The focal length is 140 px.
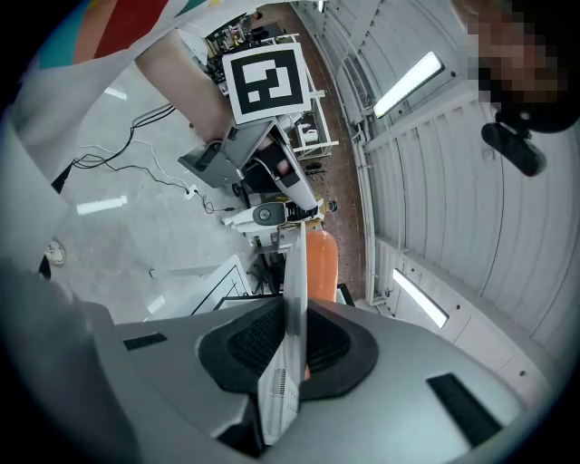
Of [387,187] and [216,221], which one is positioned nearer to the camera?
[216,221]

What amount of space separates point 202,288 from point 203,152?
0.468 metres

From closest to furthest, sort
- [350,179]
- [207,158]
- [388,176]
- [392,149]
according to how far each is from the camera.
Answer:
[207,158], [392,149], [388,176], [350,179]

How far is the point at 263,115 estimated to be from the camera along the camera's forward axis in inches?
4.04

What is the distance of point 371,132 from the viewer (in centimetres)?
208.2

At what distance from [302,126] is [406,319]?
4159 mm

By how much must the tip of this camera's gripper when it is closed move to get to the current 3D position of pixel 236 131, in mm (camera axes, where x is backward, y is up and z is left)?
(-9, 155, 49)

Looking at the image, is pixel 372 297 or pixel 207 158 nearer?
pixel 207 158

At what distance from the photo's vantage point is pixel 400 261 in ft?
7.159

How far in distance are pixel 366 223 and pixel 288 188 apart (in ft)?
9.549

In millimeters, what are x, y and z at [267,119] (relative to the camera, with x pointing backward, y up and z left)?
(-108, 107, 22)

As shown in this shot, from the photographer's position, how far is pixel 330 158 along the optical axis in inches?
101.75

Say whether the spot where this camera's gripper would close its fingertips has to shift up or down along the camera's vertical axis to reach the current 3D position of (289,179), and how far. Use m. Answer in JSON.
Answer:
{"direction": "up", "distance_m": 0.121}

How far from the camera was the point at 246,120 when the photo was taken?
4.09 inches

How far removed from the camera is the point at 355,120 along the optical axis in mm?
2043

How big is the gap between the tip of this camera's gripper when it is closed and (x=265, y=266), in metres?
3.417

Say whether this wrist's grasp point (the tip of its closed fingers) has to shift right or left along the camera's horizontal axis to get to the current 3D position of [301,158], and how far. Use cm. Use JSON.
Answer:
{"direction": "right", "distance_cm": 21.4}

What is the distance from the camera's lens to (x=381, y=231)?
2.794m

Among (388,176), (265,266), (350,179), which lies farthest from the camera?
(265,266)

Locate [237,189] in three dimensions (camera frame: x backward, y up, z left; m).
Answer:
(-2.590, 0.845, 1.065)

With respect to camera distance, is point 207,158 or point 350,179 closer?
point 207,158

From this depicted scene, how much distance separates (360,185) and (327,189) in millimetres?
673

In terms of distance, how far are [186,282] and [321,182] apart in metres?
2.771

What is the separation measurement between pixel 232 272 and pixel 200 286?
21.6cm

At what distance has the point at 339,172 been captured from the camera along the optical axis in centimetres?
265.0

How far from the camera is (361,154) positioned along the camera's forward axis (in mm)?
2220

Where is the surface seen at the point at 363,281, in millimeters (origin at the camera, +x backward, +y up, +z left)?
(-3183, -1280, -1882)
